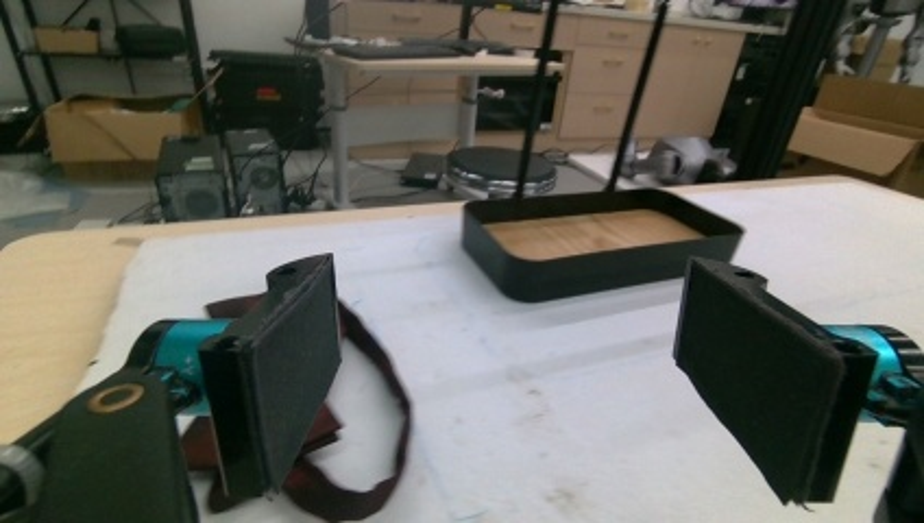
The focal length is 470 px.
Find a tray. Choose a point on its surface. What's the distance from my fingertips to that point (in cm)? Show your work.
Where the fingertips would meet: at (502, 293), depth ≈ 11.4 cm
Tray: at (565, 245), depth ≈ 35.5 cm
Ahead = object depth - fingertip depth = 35.5 - 11.4 = 24.1 cm
Right of the fingertips ≈ 6.8 cm
Down from the fingertips ≈ -2.0 cm
Straight-line distance = √(ahead² + right² + down²) = √(24.1² + 6.8² + (-2.0)²) = 25.1 cm
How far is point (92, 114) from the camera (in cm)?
195.1
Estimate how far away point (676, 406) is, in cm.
22.7
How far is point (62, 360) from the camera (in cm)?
24.7
